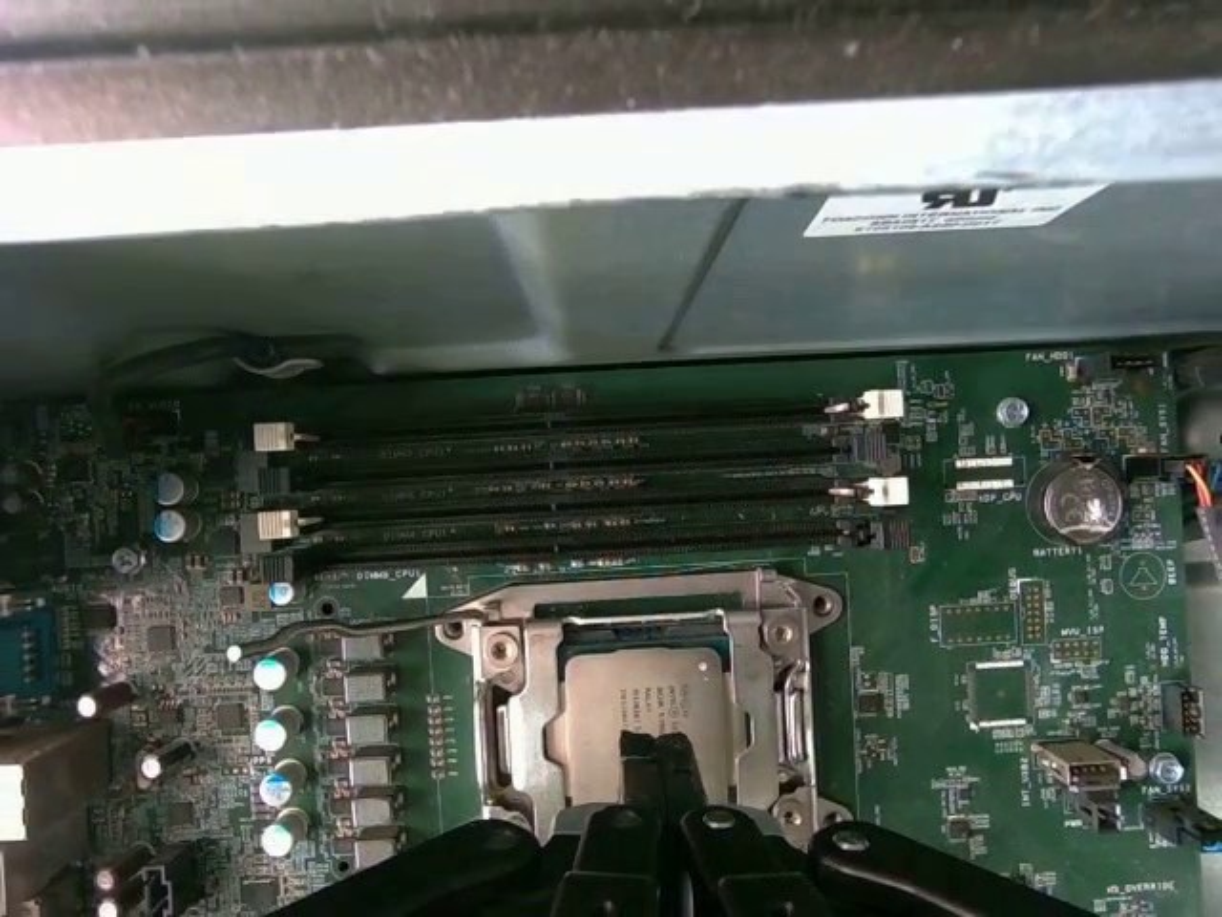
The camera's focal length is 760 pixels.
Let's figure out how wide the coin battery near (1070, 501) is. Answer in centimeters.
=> About 2.4 centimeters.
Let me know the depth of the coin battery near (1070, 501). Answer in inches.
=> About 7.4 inches.
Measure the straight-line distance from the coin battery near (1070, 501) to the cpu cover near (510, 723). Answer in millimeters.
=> About 150 millimeters.
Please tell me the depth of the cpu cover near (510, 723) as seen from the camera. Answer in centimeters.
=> About 18.5 centimeters.
